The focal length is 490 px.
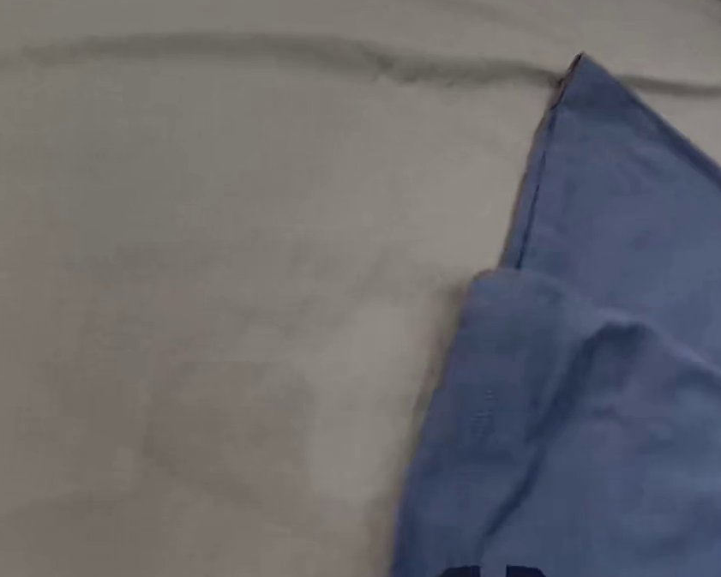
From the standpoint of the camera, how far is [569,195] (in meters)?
0.23

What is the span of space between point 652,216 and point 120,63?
0.30m

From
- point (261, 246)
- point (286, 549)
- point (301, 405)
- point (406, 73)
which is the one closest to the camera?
point (286, 549)

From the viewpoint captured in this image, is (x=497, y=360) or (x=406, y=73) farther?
(x=406, y=73)

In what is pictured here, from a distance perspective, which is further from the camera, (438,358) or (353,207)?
(353,207)

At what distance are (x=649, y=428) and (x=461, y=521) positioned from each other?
3.70 inches

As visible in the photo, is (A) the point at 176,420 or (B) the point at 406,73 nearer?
(A) the point at 176,420

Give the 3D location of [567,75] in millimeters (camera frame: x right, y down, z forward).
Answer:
(133, -154, 299)

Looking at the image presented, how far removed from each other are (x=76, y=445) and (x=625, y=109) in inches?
13.98

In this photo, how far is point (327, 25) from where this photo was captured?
266 millimetres

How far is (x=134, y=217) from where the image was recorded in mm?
178

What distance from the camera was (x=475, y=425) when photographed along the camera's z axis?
0.16 m

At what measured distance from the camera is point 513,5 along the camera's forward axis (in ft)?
1.13

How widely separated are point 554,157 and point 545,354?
12.8 cm

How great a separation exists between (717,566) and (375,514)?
148mm

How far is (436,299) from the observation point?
186mm

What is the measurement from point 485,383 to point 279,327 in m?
0.08

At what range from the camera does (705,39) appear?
1.586 feet

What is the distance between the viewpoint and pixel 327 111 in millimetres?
228

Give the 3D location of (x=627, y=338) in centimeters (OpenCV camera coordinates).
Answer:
(11.4, 2.0, 18.7)

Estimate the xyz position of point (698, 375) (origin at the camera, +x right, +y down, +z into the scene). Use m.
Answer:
(0.154, 0.037, 0.183)

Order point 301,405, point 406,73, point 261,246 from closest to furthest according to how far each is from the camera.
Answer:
1. point 301,405
2. point 261,246
3. point 406,73

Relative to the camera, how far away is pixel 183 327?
0.16 m
